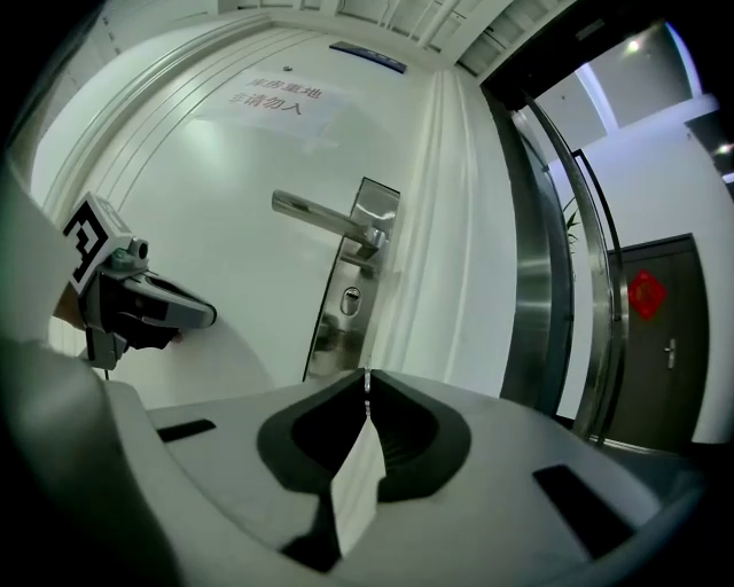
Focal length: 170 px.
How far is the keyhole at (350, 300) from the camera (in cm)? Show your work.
Actual size ≈ 4.0 cm
Edge pixels: (347, 316), (354, 287)
Apparent size = √((354 − 347)² + (316 − 287)²) = 30 px
Distance from the camera = focal length × actual size ÷ apparent size = 170 × 4.0 ÷ 30 = 22.7 cm
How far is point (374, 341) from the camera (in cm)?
23.2
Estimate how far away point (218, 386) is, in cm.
16.8
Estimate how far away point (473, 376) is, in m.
0.245
